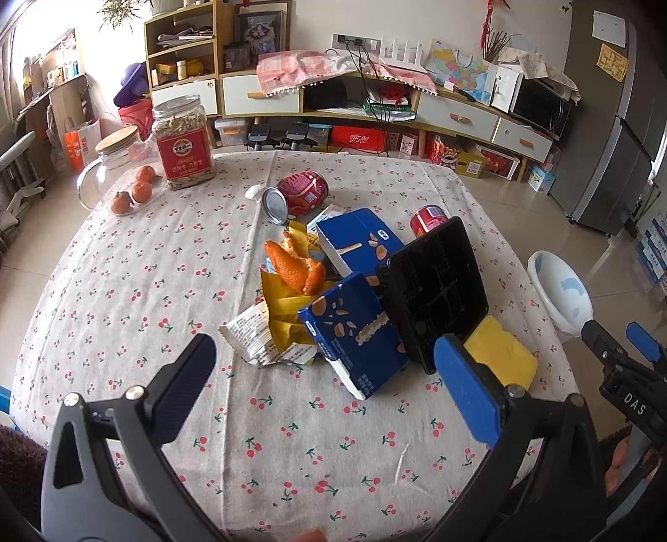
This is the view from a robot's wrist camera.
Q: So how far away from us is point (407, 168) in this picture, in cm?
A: 47.6 centimeters
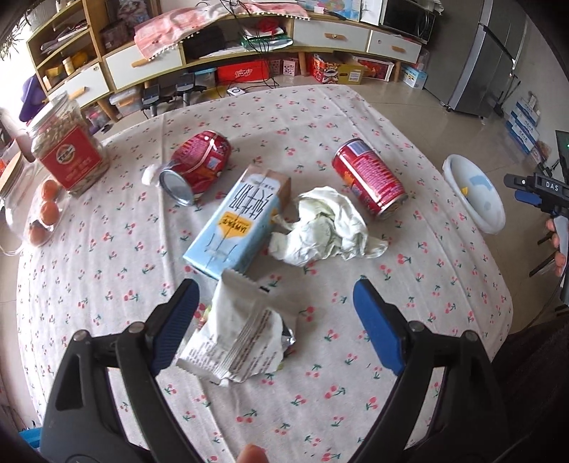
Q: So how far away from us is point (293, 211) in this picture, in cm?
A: 23.5 centimeters
